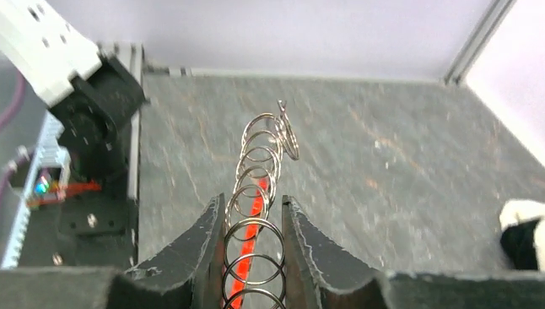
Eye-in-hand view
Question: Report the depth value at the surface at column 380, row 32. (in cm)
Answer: 77.6 cm

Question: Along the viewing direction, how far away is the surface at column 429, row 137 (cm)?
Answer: 66.6 cm

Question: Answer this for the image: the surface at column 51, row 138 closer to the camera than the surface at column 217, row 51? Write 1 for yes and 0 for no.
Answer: 1

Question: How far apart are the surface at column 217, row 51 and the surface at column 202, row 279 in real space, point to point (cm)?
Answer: 69.2 cm

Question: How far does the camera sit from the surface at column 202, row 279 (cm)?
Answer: 7.2 cm

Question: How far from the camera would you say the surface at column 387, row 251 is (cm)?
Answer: 46.9 cm

